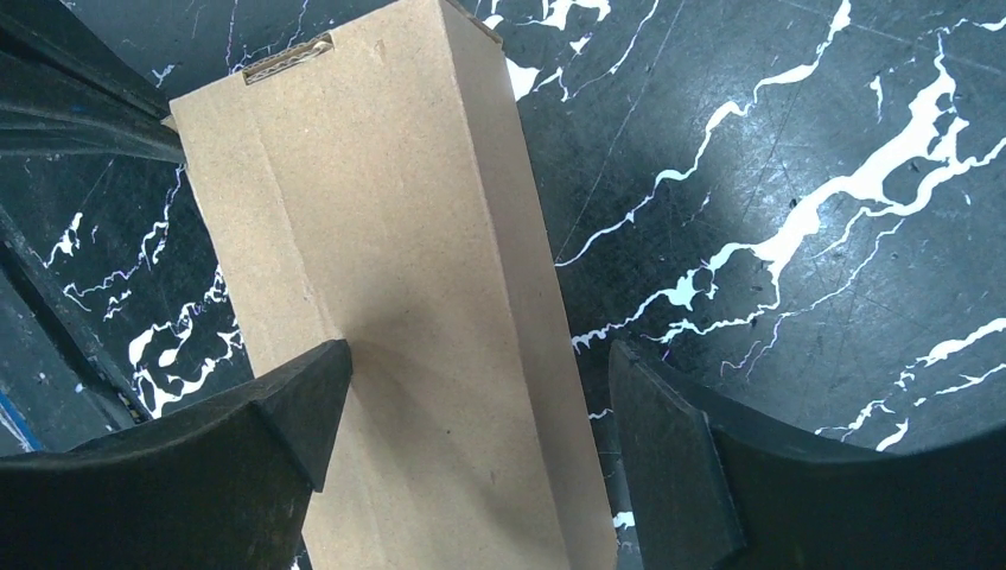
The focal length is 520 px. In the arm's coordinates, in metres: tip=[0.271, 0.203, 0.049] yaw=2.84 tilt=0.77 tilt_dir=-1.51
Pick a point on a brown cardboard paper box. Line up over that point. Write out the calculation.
Brown cardboard paper box: at (361, 178)
Going straight down, the gripper lands at: (476, 351)
Gap right in the image ≈ -0.026 m
Gap up in the image ≈ 0.050 m
Image right, in the arm's axes = (cos(yaw), sin(yaw)) = (cos(2.84), sin(2.84)) = (-0.955, 0.297)
Image up, in the arm's axes = (-sin(yaw), cos(yaw)) = (-0.297, -0.955)
Move = gap right × image right + gap up × image up = -0.026 × (-0.955, 0.297) + 0.050 × (-0.297, -0.955) = (0.010, -0.055) m
New position = tip + move = (0.271, 0.203) + (0.010, -0.055) = (0.281, 0.148) m
Distance to move = √(0.010² + (-0.055)²) = 0.056 m
Already lined up (within 0.02 m)? 0.056 ≥ 0.02, so no
